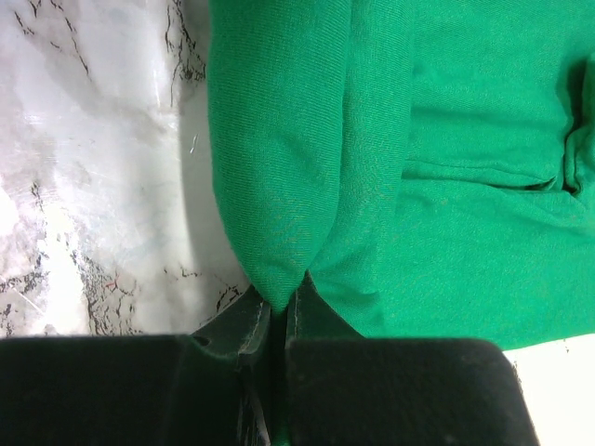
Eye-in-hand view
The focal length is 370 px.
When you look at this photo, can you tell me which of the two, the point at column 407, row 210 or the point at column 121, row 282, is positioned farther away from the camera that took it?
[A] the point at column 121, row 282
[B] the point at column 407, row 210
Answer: B
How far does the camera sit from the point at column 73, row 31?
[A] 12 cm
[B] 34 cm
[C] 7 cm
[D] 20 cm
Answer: A
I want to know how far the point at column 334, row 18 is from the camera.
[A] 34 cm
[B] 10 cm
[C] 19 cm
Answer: B
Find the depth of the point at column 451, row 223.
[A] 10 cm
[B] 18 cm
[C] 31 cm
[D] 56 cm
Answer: B
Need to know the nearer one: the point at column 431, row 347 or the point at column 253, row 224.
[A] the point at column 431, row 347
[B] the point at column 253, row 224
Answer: A
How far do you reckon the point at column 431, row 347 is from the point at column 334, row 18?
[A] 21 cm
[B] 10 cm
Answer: B
